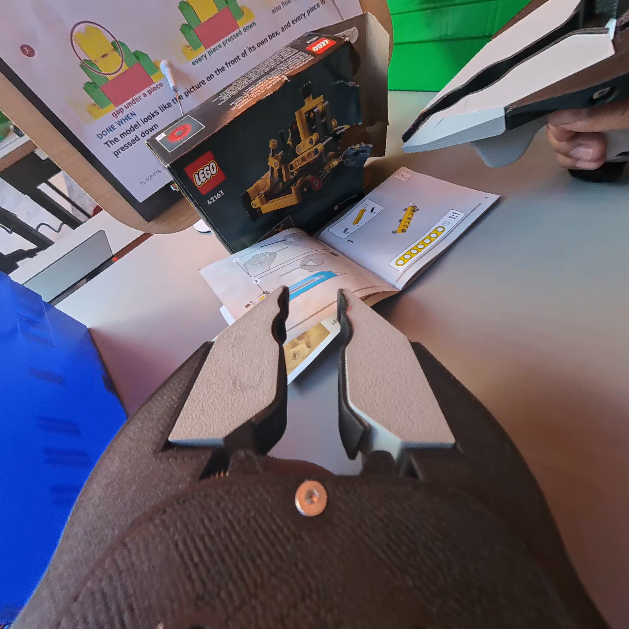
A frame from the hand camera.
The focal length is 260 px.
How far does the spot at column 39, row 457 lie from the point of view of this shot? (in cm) Close to 12 centimetres.
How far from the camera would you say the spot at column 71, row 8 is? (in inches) 7 inches.
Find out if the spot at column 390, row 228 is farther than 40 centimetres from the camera Nope.
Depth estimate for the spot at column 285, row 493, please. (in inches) It's roughly 2 inches from the lens.
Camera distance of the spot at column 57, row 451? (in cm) That's 13 centimetres.
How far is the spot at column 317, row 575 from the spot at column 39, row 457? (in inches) Just about 6 inches.
